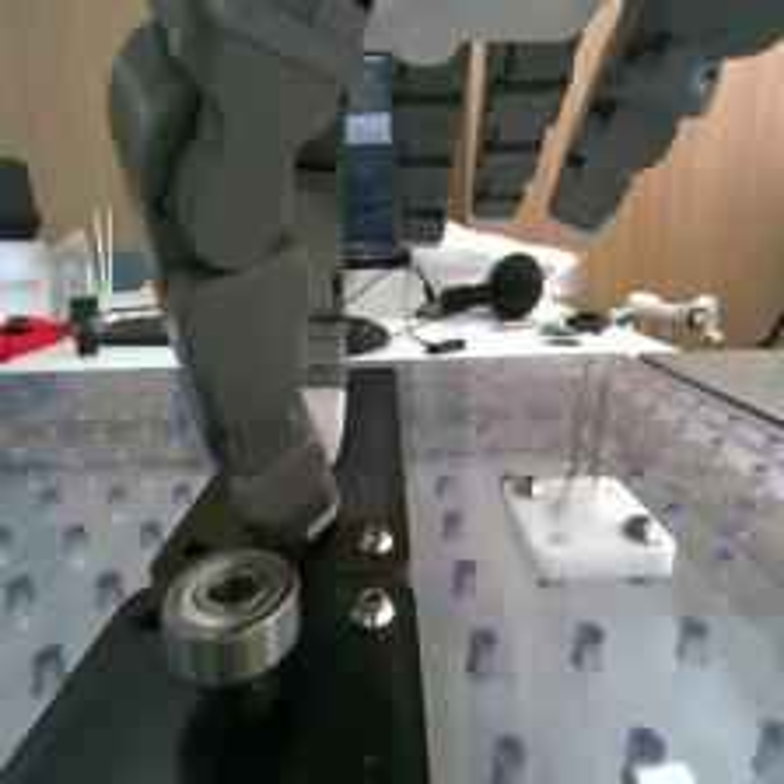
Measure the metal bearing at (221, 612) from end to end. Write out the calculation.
Actual span ≈ 2.5 cm
Endpoints: (165, 590), (295, 642)
Span in the image = sqrt((295 - 165)^2 + (642 - 590)^2) = 140 px
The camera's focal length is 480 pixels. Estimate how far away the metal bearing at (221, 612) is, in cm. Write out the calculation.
Distance from the camera = focal length * actual span / span in the image = 480 * 2.5 / 140 = 8.6 cm
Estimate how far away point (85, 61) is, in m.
2.519
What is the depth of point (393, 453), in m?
0.185
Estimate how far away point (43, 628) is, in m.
0.119
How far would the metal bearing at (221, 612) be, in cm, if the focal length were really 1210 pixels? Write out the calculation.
Distance from the camera = focal length * actual span / span in the image = 1210 * 2.5 / 140 = 21.6 cm
